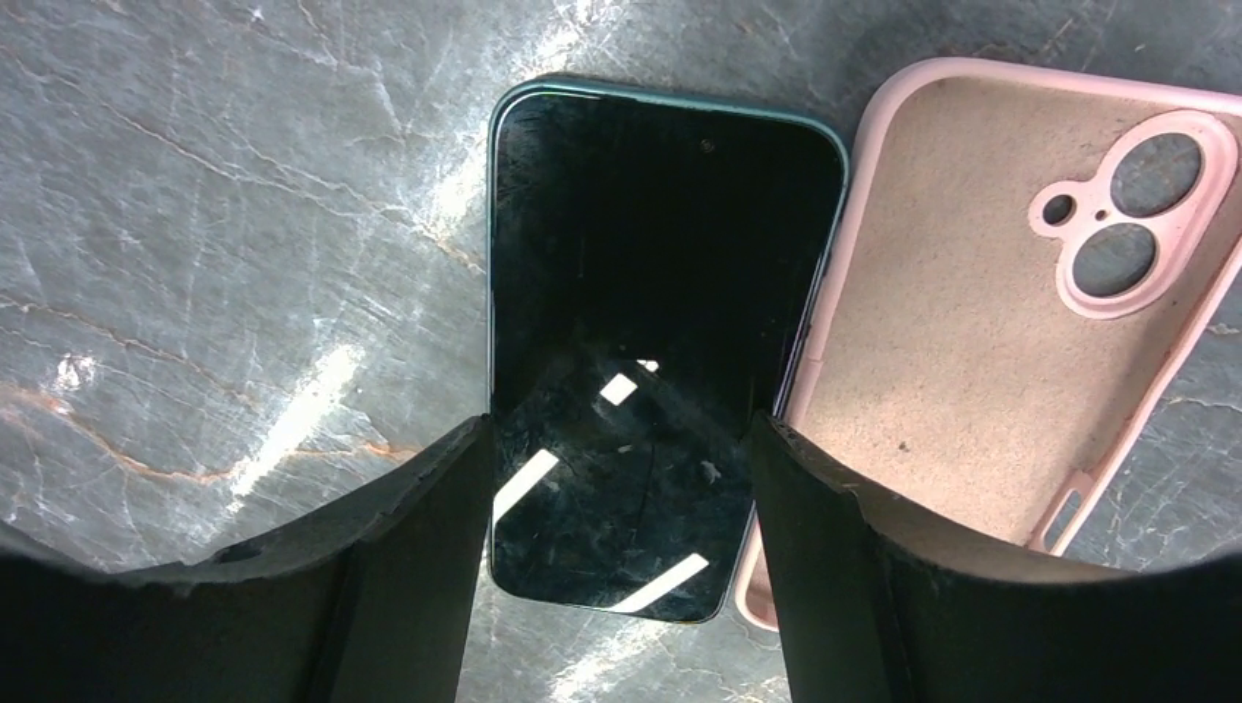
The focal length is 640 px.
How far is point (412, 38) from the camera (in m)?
0.128
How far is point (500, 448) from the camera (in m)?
0.170
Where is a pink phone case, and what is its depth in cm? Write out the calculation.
Pixel: (980, 381)
Edges: (833, 245), (1196, 339)
Apparent size = sqrt((1196 - 833)^2 + (339 - 245)^2) = 375 px
Actual size: about 8.5 cm
Depth = focal length * actual size / apparent size = 640 * 8.5 / 375 = 14.5 cm
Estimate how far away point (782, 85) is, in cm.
12.5
